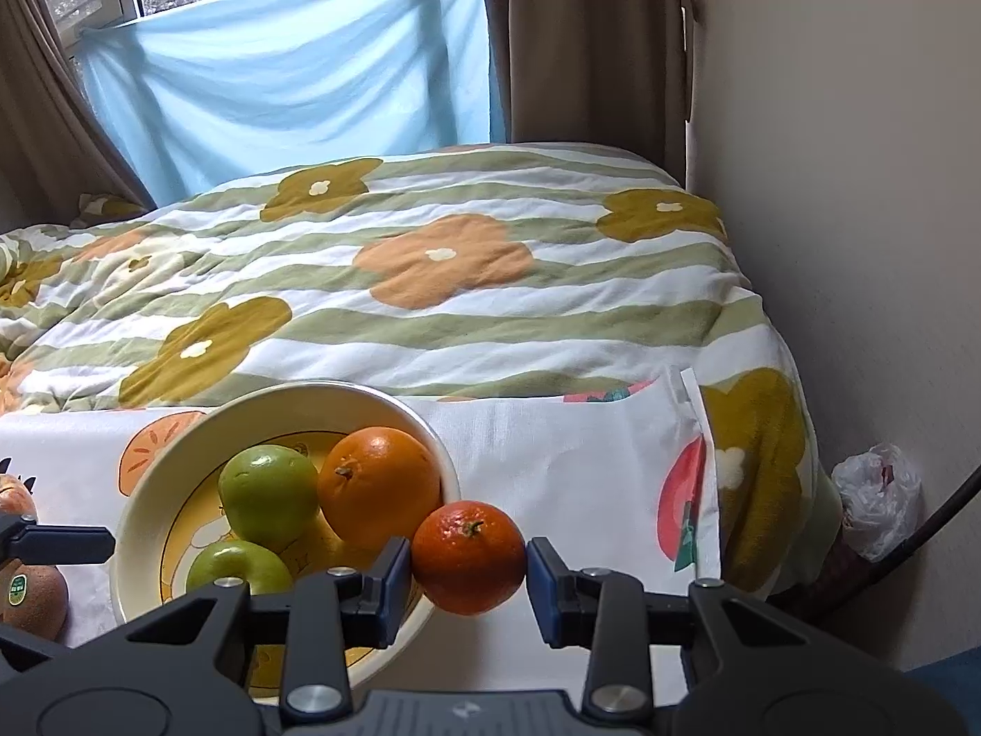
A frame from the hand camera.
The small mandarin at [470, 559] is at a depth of 13.2 cm.
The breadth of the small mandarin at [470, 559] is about 3.1 cm.
